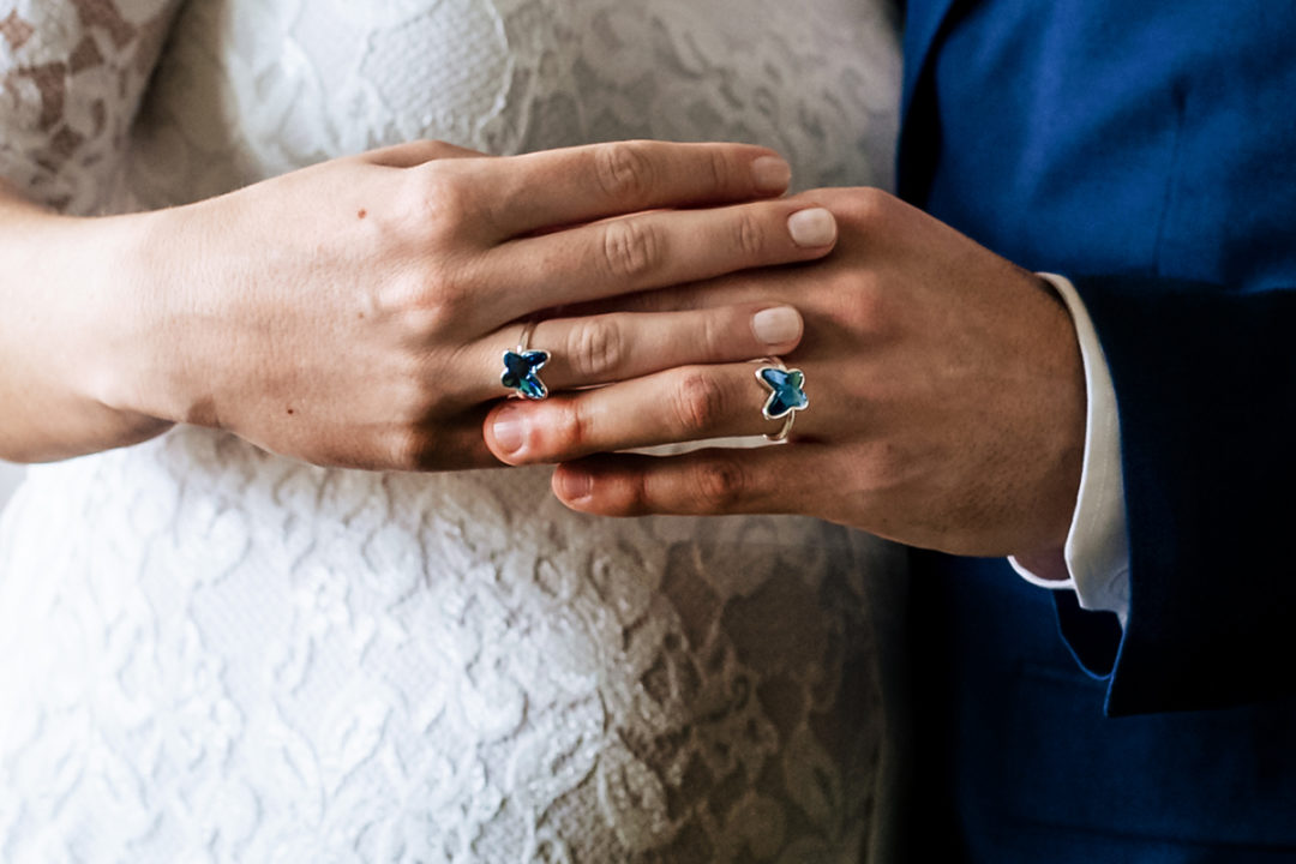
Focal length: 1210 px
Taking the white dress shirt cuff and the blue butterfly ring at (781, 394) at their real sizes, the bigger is the white dress shirt cuff.
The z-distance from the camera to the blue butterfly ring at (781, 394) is 31.9 centimetres.
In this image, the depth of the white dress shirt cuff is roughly 33.8 centimetres.
